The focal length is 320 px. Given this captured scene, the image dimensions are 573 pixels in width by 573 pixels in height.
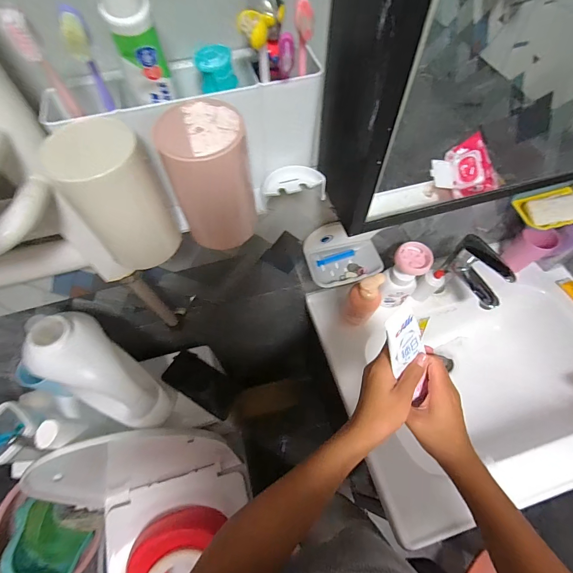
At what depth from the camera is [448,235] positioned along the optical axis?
2.225ft

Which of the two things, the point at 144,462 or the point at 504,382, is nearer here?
the point at 504,382

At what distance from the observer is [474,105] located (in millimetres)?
877

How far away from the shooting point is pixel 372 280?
0.560 meters

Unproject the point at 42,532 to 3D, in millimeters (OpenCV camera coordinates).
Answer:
(-710, 715, 909)

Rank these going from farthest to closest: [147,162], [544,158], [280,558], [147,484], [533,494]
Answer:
[147,484]
[544,158]
[533,494]
[280,558]
[147,162]

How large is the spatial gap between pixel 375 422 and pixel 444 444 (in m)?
0.076

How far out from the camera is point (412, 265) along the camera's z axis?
583mm

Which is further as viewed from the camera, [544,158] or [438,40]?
[438,40]

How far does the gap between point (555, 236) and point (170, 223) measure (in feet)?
2.431

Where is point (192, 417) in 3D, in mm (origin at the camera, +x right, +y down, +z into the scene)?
(-190, 262, 635)

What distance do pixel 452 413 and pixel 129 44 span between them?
44.3 cm

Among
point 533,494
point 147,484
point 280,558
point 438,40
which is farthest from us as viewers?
point 438,40

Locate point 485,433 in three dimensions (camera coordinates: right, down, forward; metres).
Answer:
(0.461, 0.343, 0.759)

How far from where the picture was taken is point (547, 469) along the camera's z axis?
554 mm

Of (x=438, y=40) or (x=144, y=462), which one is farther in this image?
(x=438, y=40)

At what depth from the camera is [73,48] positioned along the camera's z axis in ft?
0.632

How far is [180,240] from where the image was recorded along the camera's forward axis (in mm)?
319

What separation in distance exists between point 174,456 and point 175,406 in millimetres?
317

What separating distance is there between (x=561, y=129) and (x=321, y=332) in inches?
25.56

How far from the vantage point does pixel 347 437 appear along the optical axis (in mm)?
364

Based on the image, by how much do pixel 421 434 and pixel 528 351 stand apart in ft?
1.752

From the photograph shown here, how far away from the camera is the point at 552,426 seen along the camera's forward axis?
69.4cm
